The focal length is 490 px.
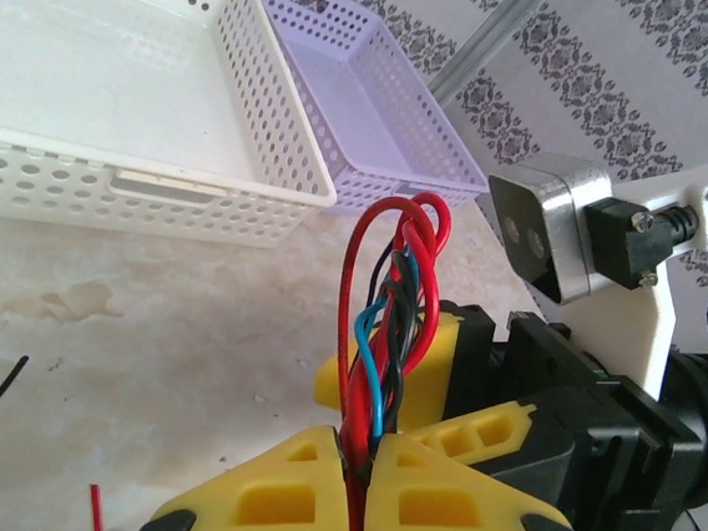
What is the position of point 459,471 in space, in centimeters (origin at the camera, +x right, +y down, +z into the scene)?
(1.6, 3.2, 7.4)

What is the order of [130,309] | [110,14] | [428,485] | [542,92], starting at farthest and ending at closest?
[542,92] > [110,14] > [130,309] > [428,485]

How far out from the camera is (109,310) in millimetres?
307

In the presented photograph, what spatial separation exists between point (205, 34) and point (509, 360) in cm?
51.2

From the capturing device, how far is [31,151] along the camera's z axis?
25.3cm

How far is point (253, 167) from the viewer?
0.466 metres

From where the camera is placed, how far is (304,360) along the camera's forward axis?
14.97 inches

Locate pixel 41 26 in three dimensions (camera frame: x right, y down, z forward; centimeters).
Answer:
(-25.7, -19.6, 40.6)

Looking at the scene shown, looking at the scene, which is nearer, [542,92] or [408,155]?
[408,155]

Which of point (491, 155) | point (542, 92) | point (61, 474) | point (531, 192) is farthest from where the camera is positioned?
point (491, 155)

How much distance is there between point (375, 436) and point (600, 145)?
2.464ft

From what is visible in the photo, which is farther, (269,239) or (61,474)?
(269,239)

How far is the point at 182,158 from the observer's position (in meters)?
0.420

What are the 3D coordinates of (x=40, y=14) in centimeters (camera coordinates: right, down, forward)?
(-26.2, -21.0, 41.2)

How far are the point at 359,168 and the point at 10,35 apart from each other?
0.291 meters

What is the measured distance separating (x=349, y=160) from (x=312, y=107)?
0.074 metres

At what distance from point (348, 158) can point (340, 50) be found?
38.1cm

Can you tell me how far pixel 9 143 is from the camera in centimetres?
24.0

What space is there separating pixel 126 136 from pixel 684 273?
669 millimetres

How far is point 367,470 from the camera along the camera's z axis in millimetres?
76

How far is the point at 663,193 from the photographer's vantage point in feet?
0.441

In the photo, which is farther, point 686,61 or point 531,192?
point 686,61

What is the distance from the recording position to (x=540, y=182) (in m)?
0.147
